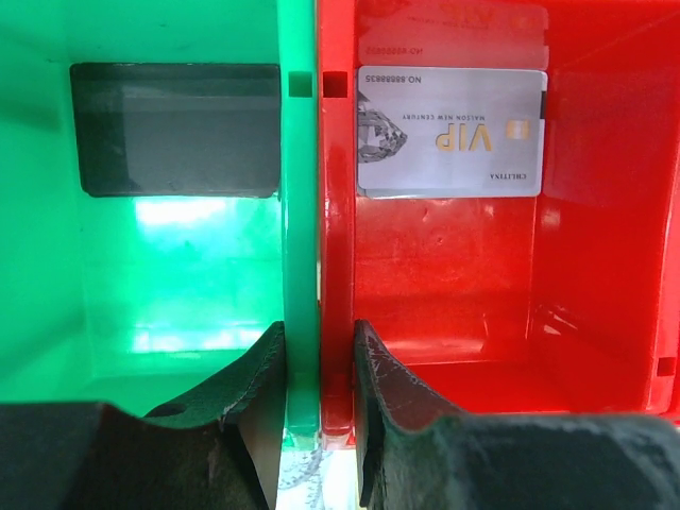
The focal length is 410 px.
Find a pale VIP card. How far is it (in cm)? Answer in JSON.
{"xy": [442, 132], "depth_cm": 18.5}
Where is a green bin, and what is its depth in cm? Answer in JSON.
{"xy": [140, 287], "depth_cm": 20.1}
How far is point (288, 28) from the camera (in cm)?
10.6
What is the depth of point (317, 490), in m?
0.34
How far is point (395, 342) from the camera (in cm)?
20.8
